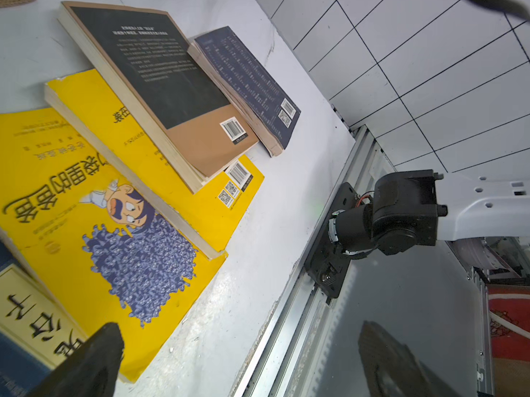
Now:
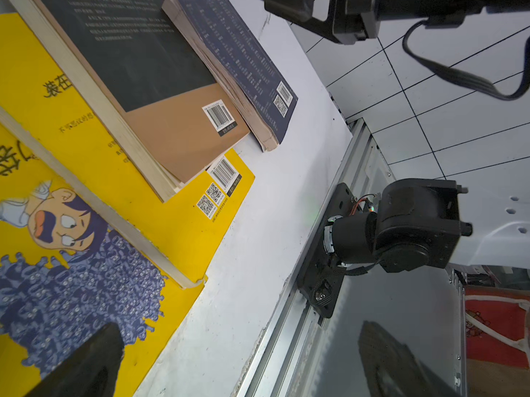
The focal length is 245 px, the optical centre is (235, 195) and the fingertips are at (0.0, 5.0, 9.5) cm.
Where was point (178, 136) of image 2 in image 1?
[203, 145]
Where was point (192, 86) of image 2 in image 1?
[212, 108]
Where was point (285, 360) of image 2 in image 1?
[296, 330]
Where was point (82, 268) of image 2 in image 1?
[140, 238]
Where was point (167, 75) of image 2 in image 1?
[193, 101]
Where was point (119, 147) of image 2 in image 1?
[161, 154]
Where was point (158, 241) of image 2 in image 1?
[191, 220]
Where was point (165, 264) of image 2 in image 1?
[196, 239]
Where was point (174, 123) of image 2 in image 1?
[199, 135]
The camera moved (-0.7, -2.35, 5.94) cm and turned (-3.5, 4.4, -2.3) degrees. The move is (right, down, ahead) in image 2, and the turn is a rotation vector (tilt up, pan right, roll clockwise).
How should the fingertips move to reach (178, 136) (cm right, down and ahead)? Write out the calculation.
In image 1: (203, 145)
Lens distortion: small
Corrected for the turn = (203, 145) rotated by (3.5, -4.4, 2.3) degrees = (185, 127)
Parallax in y = 127 - 136 = -9 px, too small to triangulate
Depth by eye ≈ 20.0 cm
Right of the camera ≈ -4.6 cm
Down from the camera ≈ -4.5 cm
From the fingertips = (right, down, depth) - fingertips = (-4.6, -4.5, 20.0) - (0.0, 5.0, 9.5) = (-4.6, -9.5, 10.5) cm
Is that point where the fingertips would close? no
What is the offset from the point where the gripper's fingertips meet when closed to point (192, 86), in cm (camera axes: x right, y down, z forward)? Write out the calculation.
In image 1: (212, 108)
Lens distortion: small
Corrected for the turn = (212, 108) rotated by (3.5, -4.4, 2.3) degrees = (196, 89)
Parallax in x = 196 - 192 = 4 px, too small to triangulate
Depth by eye ≈ 23.5 cm
Right of the camera ≈ -4.1 cm
Down from the camera ≈ -9.8 cm
From the fingertips = (right, down, depth) - fingertips = (-4.1, -9.8, 23.5) - (0.0, 5.0, 9.5) = (-4.1, -14.8, 14.0) cm
Is that point where the fingertips would close? no
